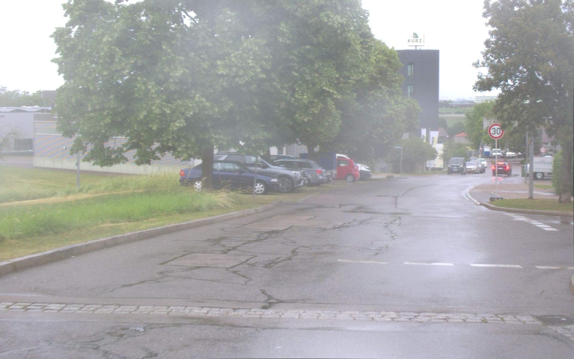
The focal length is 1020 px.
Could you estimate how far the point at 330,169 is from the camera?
52.4 metres

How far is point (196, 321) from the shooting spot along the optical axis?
9476 mm

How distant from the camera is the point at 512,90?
33082 millimetres

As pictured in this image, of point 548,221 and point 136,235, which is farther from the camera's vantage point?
point 548,221

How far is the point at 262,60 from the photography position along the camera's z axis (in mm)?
29596

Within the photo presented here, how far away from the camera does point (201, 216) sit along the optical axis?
22.5 m

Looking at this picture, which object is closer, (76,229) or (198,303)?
(198,303)

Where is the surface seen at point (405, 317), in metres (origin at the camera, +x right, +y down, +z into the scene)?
(1.20, 1.40, 10.20)

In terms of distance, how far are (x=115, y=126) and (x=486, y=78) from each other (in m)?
15.7

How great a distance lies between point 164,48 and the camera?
3052cm

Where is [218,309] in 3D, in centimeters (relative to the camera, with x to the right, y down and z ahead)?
(-66, 132, 1018)

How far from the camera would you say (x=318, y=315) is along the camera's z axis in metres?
10.3

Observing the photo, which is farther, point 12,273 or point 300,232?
point 300,232

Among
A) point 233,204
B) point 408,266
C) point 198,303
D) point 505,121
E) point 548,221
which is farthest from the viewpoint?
point 505,121

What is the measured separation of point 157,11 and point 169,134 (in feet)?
11.9

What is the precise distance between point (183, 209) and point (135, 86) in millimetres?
7317

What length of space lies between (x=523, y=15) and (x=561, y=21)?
1466 millimetres

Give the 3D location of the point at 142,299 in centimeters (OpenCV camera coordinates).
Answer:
(-153, 132, 1102)

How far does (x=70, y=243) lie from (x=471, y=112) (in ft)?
82.9

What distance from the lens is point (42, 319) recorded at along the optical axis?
938 cm

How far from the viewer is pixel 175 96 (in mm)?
29024

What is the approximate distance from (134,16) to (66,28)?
7.18 ft

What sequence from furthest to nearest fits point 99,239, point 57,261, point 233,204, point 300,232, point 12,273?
1. point 233,204
2. point 300,232
3. point 99,239
4. point 57,261
5. point 12,273
